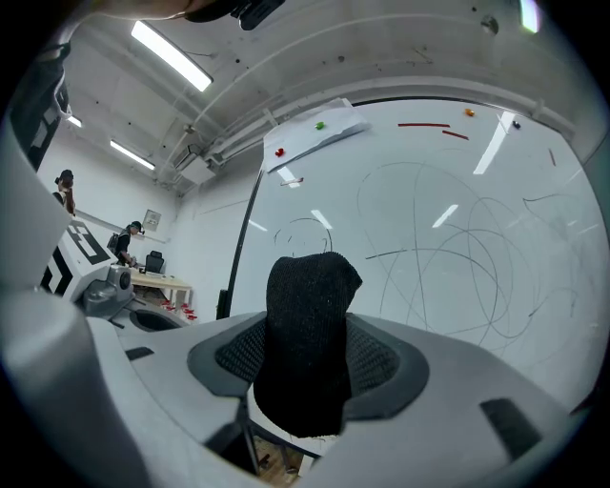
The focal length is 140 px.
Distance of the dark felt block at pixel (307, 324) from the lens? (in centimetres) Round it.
9 centimetres
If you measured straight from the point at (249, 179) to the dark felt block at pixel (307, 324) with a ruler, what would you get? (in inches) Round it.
93 inches
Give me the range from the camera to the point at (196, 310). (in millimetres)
1720 millimetres
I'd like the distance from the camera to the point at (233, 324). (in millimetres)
77 millimetres
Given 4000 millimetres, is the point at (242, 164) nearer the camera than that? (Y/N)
Y
